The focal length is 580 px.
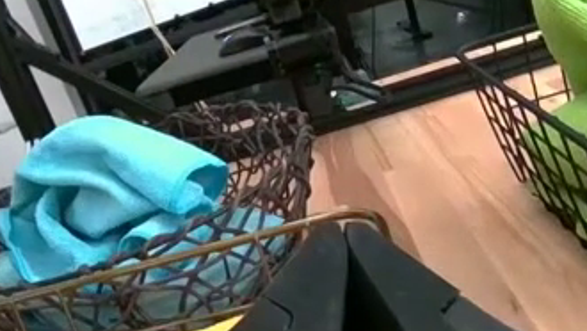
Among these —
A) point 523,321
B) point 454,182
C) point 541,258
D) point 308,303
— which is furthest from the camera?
point 454,182

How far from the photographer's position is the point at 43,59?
0.735 metres

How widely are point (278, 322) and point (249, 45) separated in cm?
115.9

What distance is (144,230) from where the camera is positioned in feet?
1.286

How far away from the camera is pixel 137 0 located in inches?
126.80

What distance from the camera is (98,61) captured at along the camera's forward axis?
3226mm

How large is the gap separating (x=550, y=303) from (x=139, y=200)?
0.277 m

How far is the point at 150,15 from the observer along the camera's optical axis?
325.2cm

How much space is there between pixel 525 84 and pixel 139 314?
1.817ft

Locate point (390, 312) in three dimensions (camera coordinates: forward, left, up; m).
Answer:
(0.072, -0.012, -0.018)

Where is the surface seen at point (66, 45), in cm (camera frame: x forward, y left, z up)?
(320.6, 127.2, 67.4)

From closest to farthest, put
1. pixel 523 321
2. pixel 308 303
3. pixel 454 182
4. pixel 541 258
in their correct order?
pixel 308 303, pixel 523 321, pixel 541 258, pixel 454 182

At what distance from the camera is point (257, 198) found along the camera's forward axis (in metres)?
0.384

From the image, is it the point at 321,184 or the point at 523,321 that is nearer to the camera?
the point at 523,321

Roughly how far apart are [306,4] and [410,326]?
0.655 metres

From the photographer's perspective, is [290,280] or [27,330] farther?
[27,330]

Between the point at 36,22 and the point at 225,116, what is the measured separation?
3.223 meters

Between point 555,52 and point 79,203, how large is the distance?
0.345m

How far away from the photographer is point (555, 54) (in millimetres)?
369

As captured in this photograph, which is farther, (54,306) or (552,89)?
(552,89)

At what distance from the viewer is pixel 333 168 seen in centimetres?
65.7

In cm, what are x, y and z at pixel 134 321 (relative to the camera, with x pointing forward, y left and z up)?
(37.1, 10.2, -9.9)

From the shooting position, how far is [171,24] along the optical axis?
3301 millimetres
